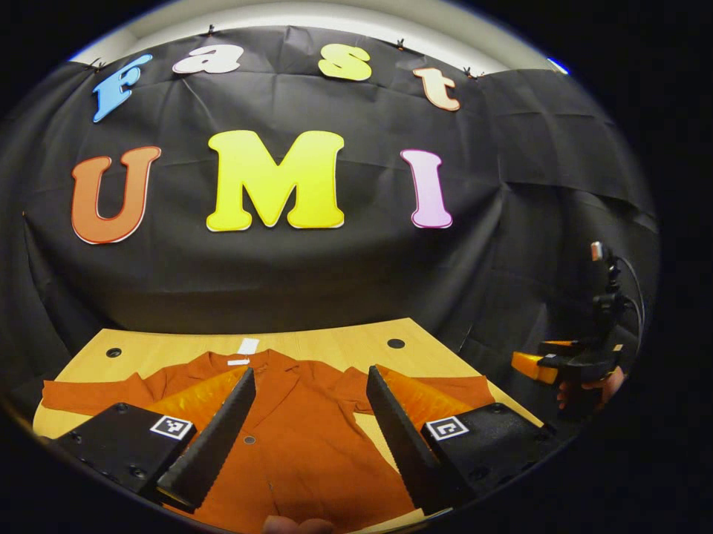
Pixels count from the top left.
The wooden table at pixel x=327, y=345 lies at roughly 61.0cm from the camera.
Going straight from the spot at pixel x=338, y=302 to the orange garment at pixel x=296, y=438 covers 44.2cm.
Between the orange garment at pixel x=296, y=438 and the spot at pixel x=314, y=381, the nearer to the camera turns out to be the orange garment at pixel x=296, y=438.
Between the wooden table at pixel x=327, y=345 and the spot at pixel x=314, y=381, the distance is 16.4cm.
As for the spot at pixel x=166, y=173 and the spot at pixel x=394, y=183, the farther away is the spot at pixel x=394, y=183.
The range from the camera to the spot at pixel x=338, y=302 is 67.0cm.
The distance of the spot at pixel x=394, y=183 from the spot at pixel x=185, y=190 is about 54.2cm.
